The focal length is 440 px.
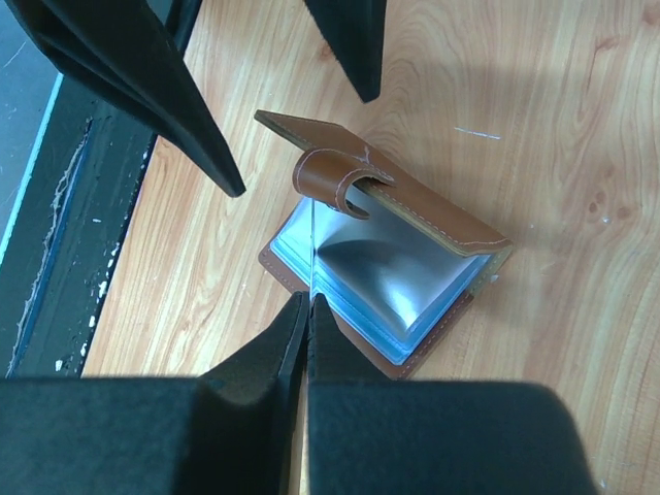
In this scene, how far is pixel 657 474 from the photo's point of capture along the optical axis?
0.545 ft

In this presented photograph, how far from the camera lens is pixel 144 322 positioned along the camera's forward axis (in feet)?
0.927

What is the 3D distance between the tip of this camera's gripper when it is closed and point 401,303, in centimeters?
4.6

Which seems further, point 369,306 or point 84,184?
point 84,184

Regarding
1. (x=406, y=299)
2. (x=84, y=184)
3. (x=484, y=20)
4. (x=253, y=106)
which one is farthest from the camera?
(x=84, y=184)

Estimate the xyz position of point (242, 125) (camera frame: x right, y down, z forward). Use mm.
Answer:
(-55, -77, 277)

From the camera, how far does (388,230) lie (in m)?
0.175

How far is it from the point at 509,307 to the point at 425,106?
109mm

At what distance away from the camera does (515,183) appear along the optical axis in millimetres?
205

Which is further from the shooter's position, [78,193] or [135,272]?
[78,193]

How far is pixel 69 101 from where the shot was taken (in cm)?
35.0

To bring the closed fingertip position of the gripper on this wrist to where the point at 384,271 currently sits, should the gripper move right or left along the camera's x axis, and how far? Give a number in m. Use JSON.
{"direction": "right", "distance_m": 0.029}

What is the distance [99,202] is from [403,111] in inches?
8.91

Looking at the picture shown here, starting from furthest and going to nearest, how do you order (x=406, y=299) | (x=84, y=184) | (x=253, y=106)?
(x=84, y=184) → (x=253, y=106) → (x=406, y=299)

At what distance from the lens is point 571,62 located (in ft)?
0.669

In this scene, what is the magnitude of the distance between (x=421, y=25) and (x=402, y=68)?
2.6 centimetres

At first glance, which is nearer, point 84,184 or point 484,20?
point 484,20

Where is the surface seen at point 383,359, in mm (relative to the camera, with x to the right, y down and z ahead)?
(23, 48, 192)

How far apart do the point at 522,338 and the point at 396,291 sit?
2.49 inches

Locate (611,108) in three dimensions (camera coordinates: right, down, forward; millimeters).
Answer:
(124, -61, 194)

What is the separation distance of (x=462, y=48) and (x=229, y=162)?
0.147m

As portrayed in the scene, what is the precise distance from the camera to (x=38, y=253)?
33.3cm

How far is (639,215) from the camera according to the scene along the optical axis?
18.3 centimetres

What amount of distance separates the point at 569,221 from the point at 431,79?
0.099 m

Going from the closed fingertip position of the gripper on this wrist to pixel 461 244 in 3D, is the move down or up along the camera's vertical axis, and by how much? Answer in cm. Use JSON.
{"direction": "up", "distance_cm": 2.0}

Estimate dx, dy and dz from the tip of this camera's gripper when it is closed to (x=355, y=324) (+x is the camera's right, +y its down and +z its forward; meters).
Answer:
(0.018, 0.014, 0.042)

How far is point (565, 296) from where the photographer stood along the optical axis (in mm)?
189
